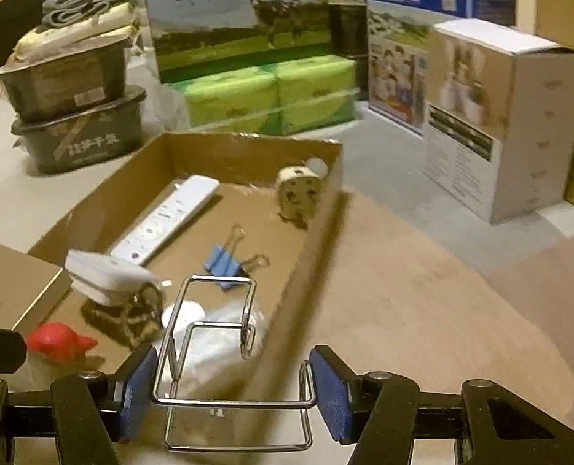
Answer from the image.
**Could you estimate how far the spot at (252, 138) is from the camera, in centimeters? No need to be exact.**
50

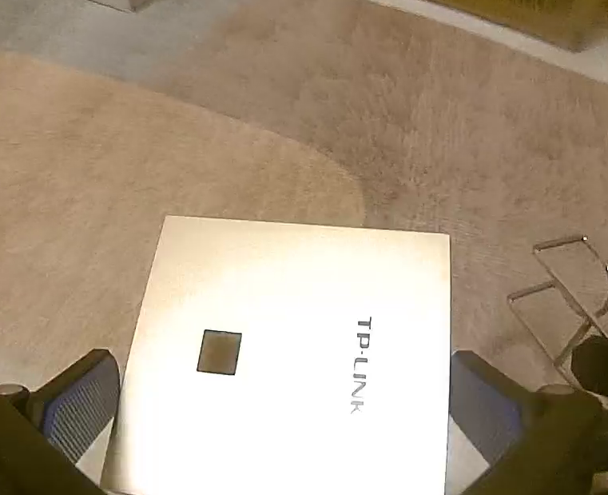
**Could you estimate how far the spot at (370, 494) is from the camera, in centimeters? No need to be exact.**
13

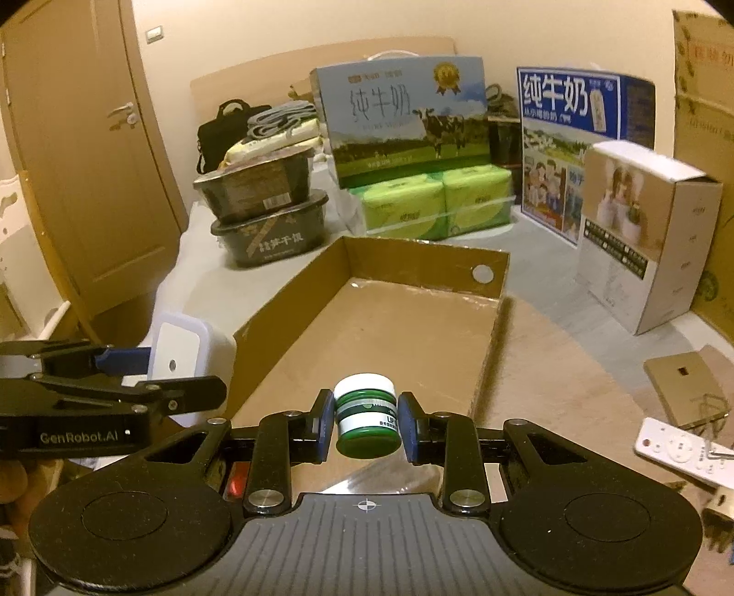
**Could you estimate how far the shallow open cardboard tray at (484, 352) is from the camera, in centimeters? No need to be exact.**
32

